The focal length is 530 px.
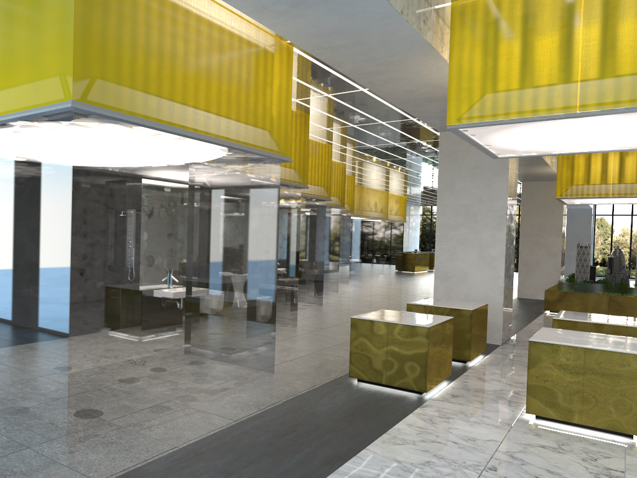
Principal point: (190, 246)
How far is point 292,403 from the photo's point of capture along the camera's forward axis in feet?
26.2

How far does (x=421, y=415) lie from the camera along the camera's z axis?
7613 millimetres

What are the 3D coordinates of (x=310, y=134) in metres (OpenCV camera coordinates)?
(4.05, -3.74, 17.69)

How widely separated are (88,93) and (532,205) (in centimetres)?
2482

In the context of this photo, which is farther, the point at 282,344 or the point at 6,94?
the point at 282,344

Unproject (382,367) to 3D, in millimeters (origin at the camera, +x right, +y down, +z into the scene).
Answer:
(3213, 2004, 8840)

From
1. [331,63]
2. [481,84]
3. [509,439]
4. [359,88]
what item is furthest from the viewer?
[359,88]

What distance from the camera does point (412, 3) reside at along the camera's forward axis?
704 cm

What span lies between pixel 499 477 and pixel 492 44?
5536 mm

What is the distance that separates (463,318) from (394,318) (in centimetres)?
268

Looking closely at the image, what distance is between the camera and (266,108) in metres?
8.94

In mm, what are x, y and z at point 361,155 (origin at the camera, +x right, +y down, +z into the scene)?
(7037, -3730, 21727)

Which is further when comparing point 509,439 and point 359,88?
point 359,88

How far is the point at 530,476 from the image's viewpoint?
572 cm

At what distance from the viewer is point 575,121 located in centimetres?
703

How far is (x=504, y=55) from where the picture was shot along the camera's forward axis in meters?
7.19

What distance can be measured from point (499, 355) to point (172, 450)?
9177mm

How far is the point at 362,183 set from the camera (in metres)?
32.8

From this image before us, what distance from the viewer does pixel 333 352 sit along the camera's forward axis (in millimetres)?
11616

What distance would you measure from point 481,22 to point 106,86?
17.4 feet

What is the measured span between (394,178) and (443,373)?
22.1m

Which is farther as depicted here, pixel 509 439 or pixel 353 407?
pixel 353 407

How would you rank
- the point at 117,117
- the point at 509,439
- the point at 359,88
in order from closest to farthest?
the point at 117,117 < the point at 509,439 < the point at 359,88
